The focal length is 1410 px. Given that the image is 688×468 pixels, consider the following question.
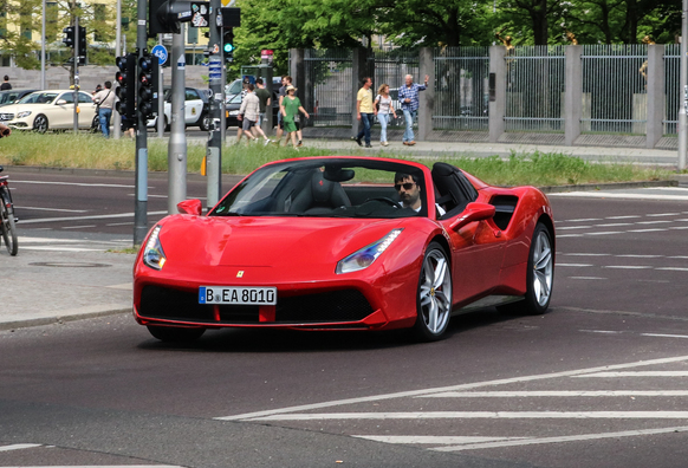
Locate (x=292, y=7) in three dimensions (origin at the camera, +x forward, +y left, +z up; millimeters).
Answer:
(45700, 1667, 7339)

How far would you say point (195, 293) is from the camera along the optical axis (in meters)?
8.52

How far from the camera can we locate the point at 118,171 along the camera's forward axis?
30.2 metres

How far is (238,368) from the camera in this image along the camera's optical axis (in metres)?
8.03

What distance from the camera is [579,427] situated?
247 inches

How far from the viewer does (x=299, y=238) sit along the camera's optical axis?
8.69 metres

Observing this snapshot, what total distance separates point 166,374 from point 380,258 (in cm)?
152

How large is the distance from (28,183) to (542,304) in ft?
60.8

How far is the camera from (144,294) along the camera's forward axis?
8.79 m

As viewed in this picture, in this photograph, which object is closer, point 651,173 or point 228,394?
point 228,394

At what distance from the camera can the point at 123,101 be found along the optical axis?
14957mm

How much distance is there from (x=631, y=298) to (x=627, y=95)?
94.0ft

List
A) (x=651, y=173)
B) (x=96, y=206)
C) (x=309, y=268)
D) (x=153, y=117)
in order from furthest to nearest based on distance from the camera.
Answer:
1. (x=651, y=173)
2. (x=96, y=206)
3. (x=153, y=117)
4. (x=309, y=268)

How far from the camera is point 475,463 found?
5563mm

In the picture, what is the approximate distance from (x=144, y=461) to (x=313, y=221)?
3.68 m

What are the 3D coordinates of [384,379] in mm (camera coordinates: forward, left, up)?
(7549, -218, -780)

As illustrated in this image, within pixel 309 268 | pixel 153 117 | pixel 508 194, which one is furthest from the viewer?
pixel 153 117

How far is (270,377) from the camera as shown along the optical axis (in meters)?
7.66

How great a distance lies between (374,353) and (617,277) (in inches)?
199

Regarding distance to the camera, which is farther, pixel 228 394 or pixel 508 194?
pixel 508 194

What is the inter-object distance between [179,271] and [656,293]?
4753 mm

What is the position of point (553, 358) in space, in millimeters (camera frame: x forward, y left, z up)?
(8347, -1239, -737)

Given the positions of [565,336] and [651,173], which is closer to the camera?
[565,336]
